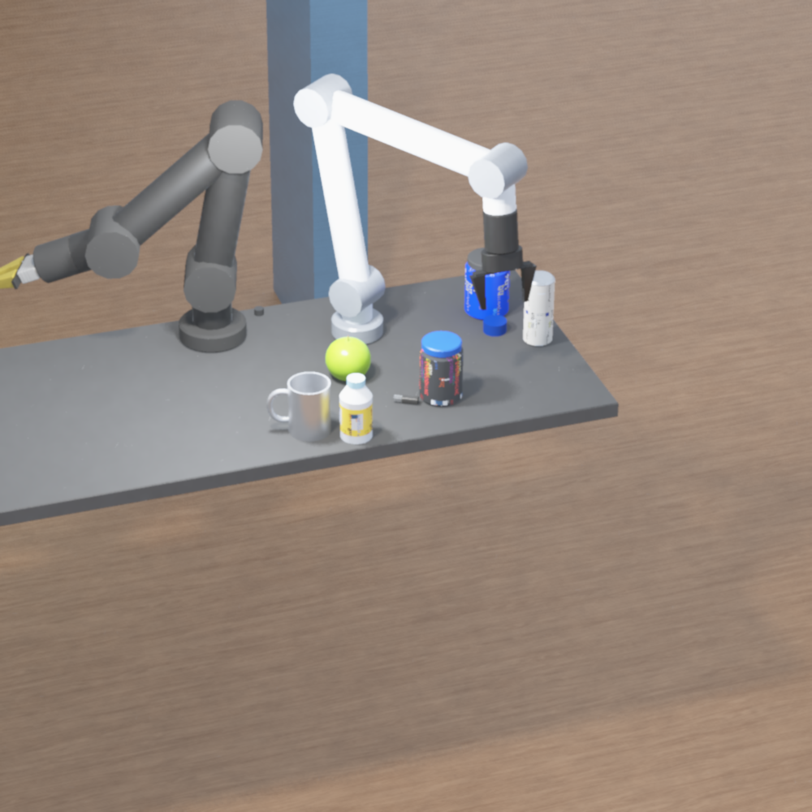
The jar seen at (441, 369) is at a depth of 13.6 ft.
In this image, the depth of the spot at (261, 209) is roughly 21.8 ft.
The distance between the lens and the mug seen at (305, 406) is 13.4 ft.
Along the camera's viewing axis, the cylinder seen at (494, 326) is 14.4 ft out.
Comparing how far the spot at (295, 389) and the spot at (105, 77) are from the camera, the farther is the spot at (105, 77).
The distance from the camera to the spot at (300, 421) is 13.4 ft.
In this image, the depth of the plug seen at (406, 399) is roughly 13.8 ft.
